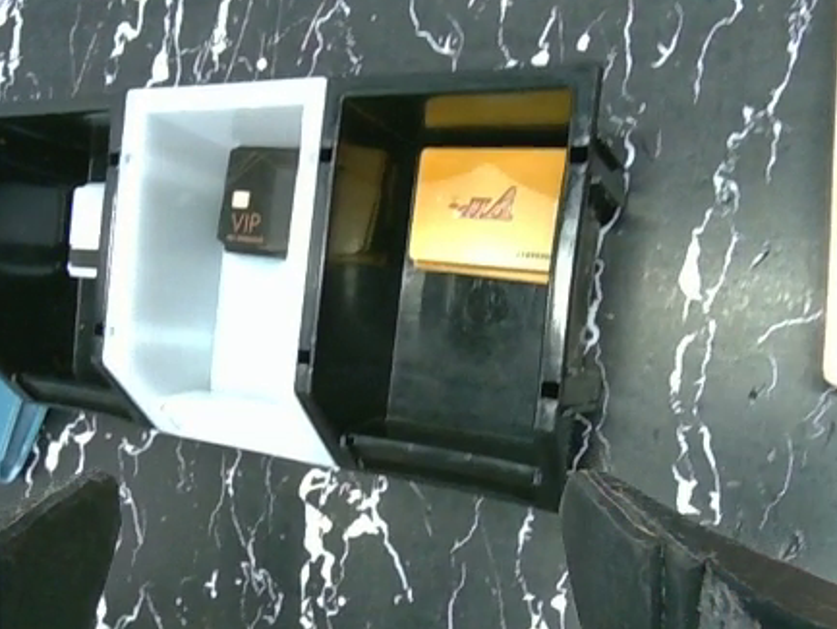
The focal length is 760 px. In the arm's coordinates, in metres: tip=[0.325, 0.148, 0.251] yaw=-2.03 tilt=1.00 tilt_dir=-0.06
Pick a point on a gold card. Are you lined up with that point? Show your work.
Gold card: pixel (484, 200)
Where the gripper would land if lowered vertically: (607, 438)
Error right in the picture ≈ -0.052 m
Error up in the picture ≈ 0.112 m
Picture right, in the arm's axes = (cos(yaw), sin(yaw)) = (cos(-2.03), sin(-2.03)) = (-0.443, -0.896)
Picture up, in the arm's axes = (-sin(yaw), cos(yaw)) = (0.896, -0.443)
Move = error right * picture right + error up * picture up = -0.052 * (-0.443, -0.896) + 0.112 * (0.896, -0.443) = (0.123, -0.003) m
Target = tip + move = (0.325, 0.148) + (0.123, -0.003) = (0.448, 0.145) m
Distance to move = sqrt(0.123^2 + (-0.003)^2) = 0.123 m
Lined up (within 0.02 m)? 0.123 >= 0.02, so no
